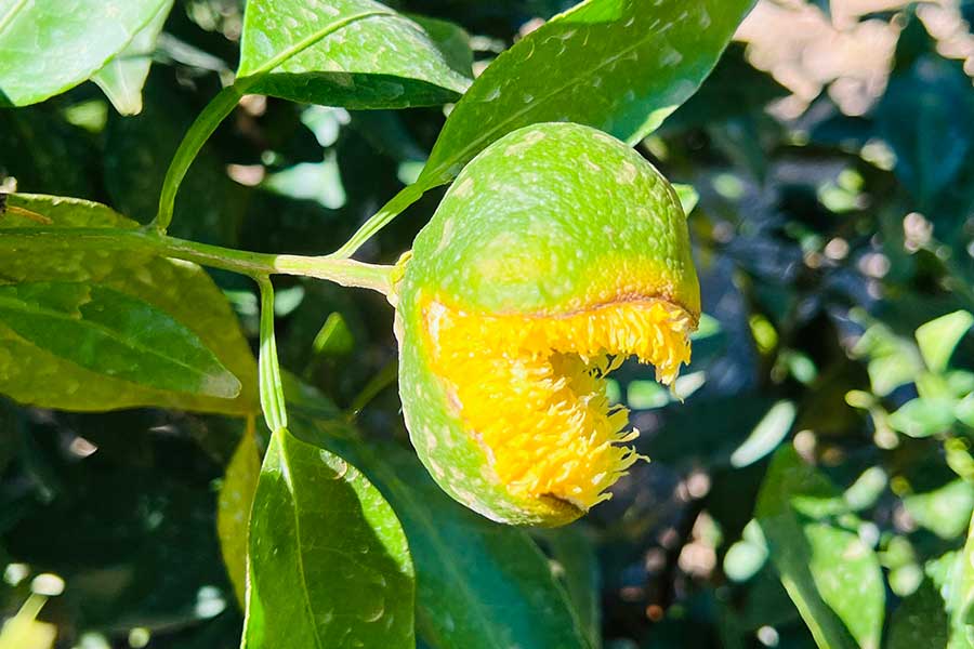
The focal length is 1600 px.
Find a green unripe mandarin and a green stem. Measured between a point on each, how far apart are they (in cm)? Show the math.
Green unripe mandarin: pixel (539, 318), depth ≈ 21.4 cm
Green stem: pixel (270, 363), depth ≈ 25.6 cm
Gap in the image plane ≈ 4.2 cm
Depth gap = 25.6 − 21.4 = 4.2 cm
Distance = √(gap in the image plane² + depth gap²) = √(4.2² + 4.2²) = 5.9 cm
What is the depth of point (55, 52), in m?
0.249
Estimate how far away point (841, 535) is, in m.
0.324
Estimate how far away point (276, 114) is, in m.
0.377
